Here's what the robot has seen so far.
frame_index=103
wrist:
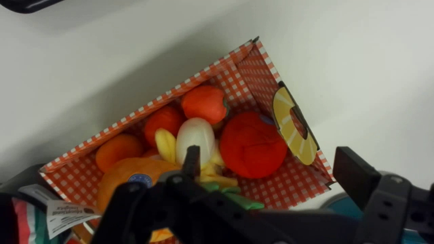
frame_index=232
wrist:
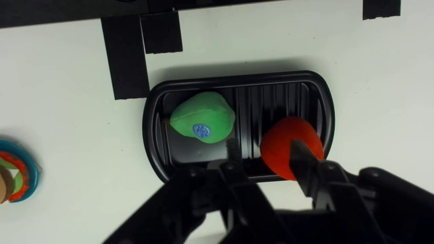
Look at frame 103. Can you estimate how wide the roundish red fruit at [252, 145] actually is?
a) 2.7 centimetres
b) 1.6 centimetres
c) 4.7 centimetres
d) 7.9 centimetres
d
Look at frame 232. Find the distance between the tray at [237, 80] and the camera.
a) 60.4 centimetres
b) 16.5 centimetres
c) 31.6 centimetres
c
